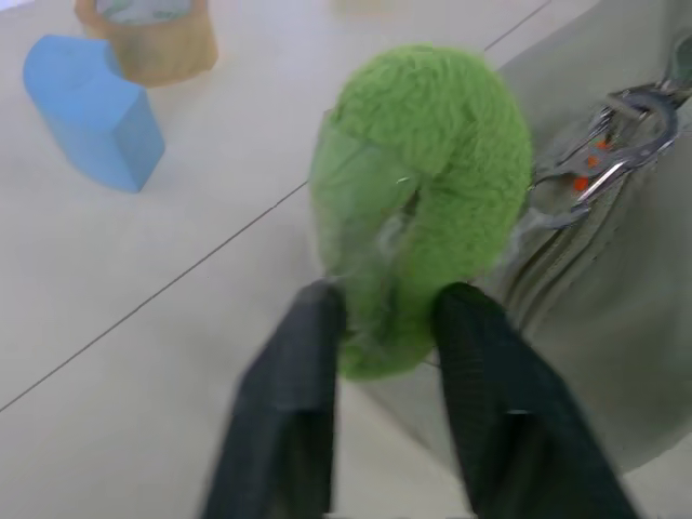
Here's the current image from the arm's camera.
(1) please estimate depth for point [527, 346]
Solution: About 7.3cm.
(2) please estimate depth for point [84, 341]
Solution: About 21.4cm.
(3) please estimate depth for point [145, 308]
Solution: About 22.9cm.
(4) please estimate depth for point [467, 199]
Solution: About 8.3cm.
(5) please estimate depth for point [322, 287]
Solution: About 8.5cm.
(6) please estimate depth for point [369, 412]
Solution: About 18.3cm.
